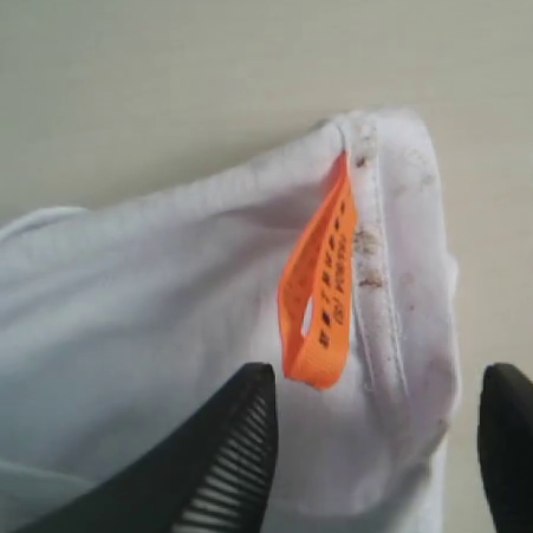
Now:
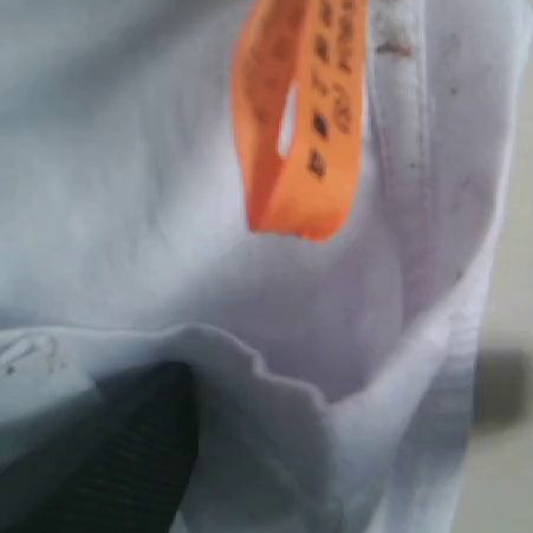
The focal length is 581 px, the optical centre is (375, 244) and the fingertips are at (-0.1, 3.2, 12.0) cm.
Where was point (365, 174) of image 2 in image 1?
[355, 369]
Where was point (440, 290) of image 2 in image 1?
[422, 442]
